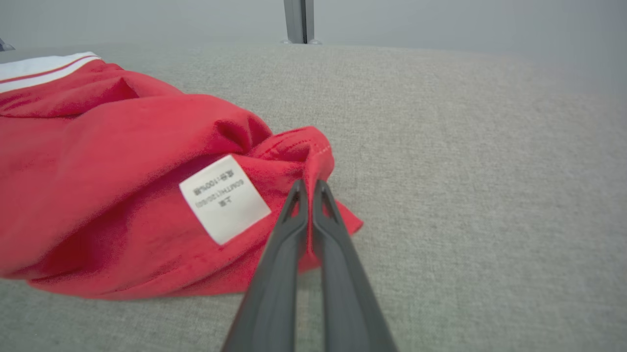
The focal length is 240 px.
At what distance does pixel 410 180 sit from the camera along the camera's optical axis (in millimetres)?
151

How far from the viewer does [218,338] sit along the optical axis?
10.4 centimetres

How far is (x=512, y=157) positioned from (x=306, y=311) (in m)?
0.167

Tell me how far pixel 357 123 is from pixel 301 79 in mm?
81

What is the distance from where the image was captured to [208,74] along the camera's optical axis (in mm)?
239

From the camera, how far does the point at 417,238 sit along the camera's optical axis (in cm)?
12.8

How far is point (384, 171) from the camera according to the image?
15.5 cm

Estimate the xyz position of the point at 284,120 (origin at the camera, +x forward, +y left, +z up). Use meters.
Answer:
(0.189, 0.022, 0.042)

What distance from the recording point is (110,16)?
582 mm

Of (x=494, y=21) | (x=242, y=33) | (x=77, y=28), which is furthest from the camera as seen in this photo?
(x=77, y=28)

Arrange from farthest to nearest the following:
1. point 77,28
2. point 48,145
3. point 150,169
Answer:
point 77,28
point 48,145
point 150,169

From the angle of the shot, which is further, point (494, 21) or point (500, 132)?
point (494, 21)

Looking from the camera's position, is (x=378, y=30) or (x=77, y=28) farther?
(x=77, y=28)

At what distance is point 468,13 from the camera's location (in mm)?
457

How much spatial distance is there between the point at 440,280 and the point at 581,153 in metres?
0.157

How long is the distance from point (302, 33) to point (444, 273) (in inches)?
22.73

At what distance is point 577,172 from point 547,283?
0.092 m

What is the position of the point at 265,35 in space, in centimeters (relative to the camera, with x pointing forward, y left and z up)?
(55.8, 11.0, 32.2)

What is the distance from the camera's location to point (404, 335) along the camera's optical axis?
0.103 meters

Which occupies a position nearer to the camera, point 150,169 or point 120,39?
point 150,169

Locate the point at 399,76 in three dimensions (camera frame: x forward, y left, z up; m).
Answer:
(0.232, -0.085, 0.094)

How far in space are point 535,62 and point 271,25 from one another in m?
0.493

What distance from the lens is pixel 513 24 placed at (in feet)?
1.494
